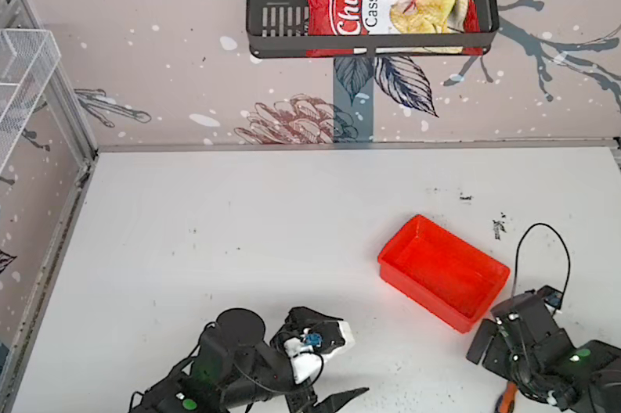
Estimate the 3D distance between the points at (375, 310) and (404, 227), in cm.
15.7
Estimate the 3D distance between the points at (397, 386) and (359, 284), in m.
0.194
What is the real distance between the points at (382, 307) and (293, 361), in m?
0.328
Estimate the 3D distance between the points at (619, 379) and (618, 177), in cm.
69.9
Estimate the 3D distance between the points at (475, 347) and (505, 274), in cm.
18.3
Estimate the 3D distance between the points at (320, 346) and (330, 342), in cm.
1.5
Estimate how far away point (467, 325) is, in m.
0.921
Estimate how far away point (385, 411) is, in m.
0.869
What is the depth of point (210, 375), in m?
0.622
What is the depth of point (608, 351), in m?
0.641
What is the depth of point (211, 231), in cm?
109.6
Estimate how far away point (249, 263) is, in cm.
105.8
